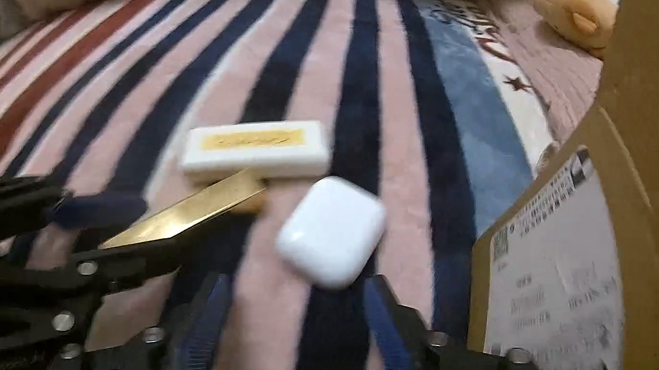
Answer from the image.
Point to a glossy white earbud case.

(x=331, y=232)

